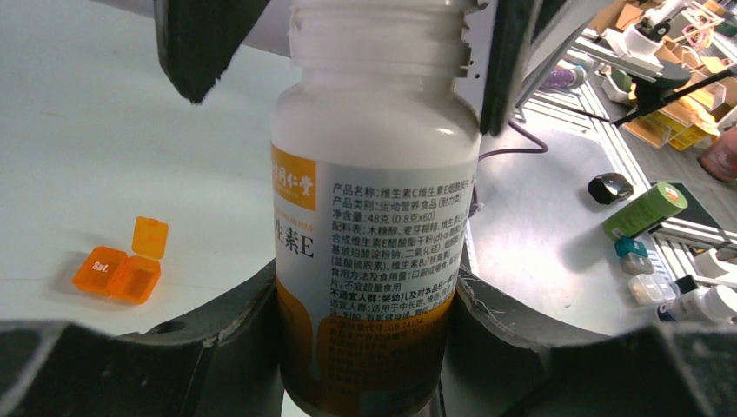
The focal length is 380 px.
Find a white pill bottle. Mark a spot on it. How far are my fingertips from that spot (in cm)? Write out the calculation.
Where the fingertips would meet: at (367, 256), depth ≈ 14.9 cm
White pill bottle: at (375, 217), depth ≈ 7.6 cm
Ahead = object depth - fingertip depth = 7.6 - 14.9 = -7.3 cm
Right of the fingertips ≈ 0.2 cm
Down from the fingertips ≈ -1.7 cm
Straight-line distance = √(ahead² + right² + down²) = √((-7.3)² + 0.2² + (-1.7)²) = 7.5 cm
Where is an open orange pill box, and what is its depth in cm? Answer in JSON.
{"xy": [122, 265], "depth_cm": 33.2}
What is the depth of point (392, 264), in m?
0.079
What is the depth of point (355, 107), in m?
0.071
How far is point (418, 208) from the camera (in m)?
0.076
